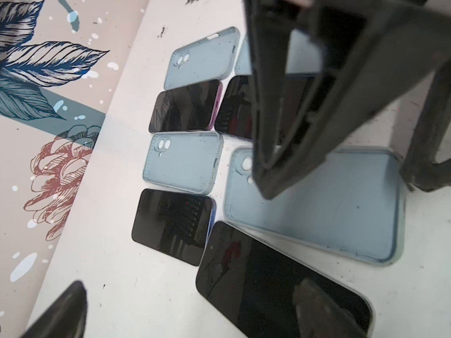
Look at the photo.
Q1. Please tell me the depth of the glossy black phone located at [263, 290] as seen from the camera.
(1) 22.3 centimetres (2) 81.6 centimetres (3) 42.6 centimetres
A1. 1

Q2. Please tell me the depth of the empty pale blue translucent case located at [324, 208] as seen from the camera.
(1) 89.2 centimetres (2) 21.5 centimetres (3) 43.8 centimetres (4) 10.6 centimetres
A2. 2

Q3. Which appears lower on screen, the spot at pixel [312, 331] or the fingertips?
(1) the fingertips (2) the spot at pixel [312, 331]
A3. 2

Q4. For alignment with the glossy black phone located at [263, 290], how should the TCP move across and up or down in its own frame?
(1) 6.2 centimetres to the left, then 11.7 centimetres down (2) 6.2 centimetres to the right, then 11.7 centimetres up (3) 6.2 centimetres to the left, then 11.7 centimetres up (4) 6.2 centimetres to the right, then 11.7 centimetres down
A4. 4

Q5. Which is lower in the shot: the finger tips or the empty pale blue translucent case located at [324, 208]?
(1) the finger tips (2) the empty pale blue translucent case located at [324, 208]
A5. 1

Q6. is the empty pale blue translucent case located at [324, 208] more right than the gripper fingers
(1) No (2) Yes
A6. 2

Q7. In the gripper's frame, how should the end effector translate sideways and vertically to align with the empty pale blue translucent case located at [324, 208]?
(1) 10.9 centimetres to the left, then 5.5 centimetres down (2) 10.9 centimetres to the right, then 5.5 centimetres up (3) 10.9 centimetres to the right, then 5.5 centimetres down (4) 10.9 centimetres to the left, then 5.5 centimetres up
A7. 3

